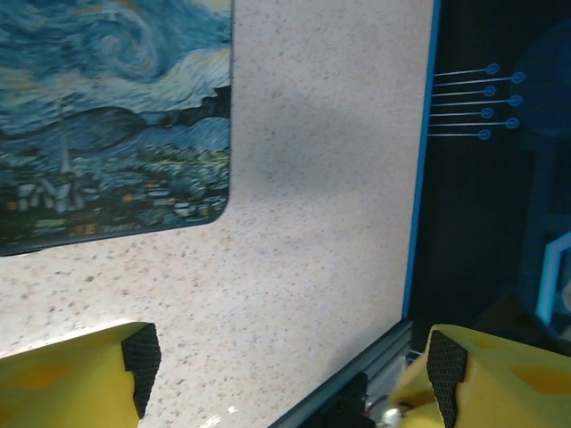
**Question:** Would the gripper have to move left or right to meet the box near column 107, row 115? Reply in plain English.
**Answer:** left

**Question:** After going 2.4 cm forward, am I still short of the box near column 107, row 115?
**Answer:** Yes

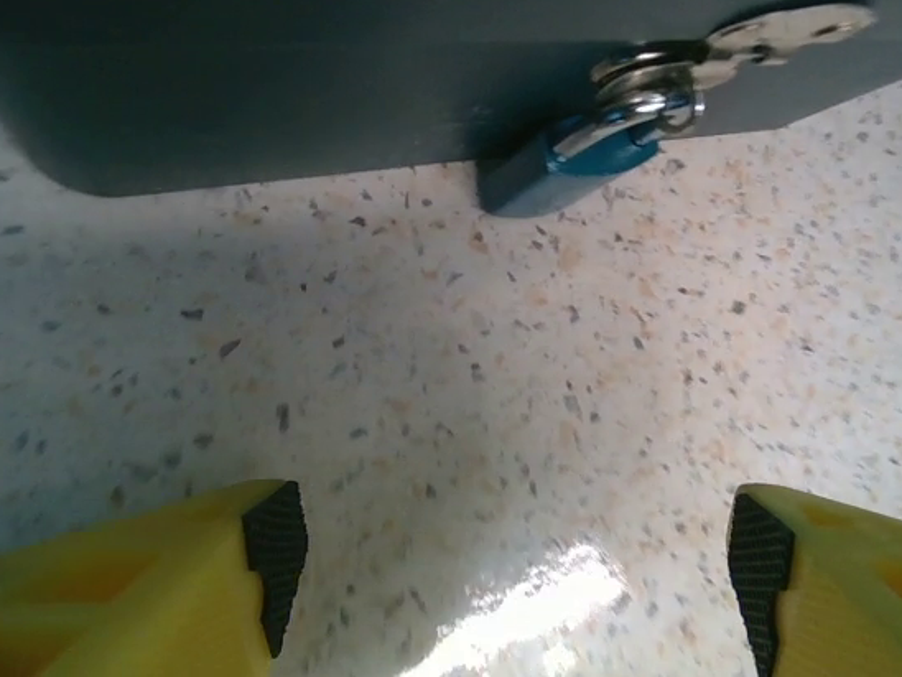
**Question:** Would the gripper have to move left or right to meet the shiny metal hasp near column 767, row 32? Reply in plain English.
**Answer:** right

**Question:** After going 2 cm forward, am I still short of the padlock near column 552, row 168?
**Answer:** Yes

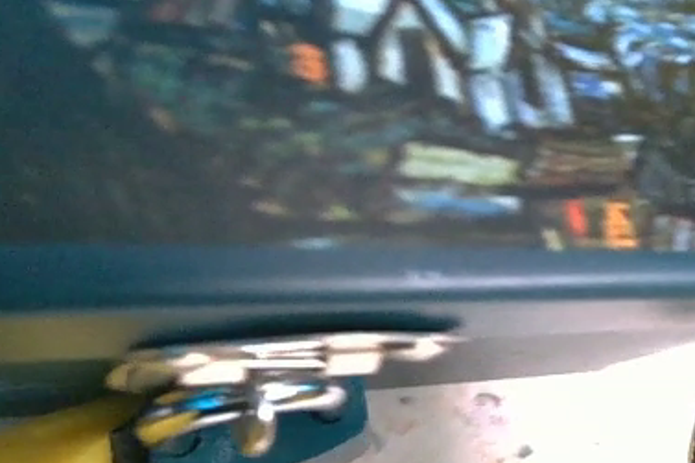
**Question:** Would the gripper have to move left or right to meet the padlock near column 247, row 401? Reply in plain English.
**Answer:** left

